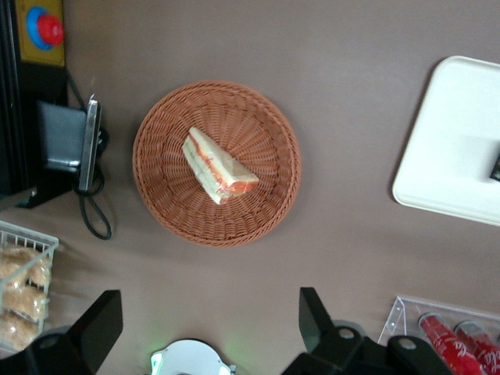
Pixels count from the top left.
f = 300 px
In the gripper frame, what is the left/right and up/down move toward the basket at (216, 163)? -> 4.1 cm to the left / 4.3 cm up.
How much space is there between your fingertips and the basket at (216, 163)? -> About 32.8 cm.
